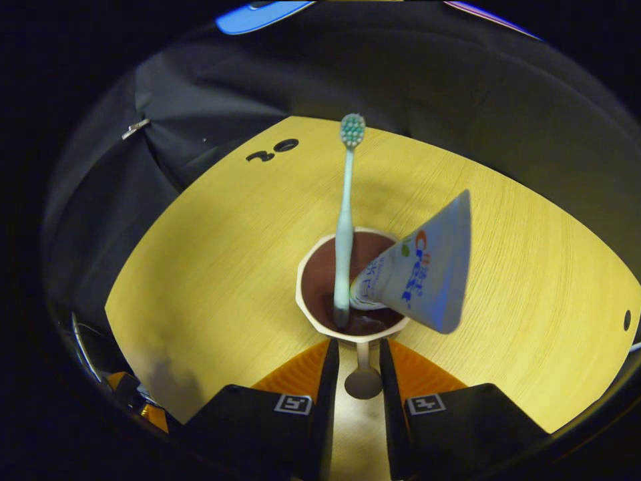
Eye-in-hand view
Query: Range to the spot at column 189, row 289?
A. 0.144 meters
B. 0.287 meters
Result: B
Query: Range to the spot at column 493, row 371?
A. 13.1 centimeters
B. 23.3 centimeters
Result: A
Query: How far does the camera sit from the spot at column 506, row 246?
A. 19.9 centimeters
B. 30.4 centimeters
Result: A
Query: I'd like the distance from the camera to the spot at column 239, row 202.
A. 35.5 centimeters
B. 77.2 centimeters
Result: A
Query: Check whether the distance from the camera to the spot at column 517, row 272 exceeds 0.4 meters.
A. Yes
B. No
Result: B
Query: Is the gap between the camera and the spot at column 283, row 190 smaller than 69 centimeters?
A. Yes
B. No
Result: A
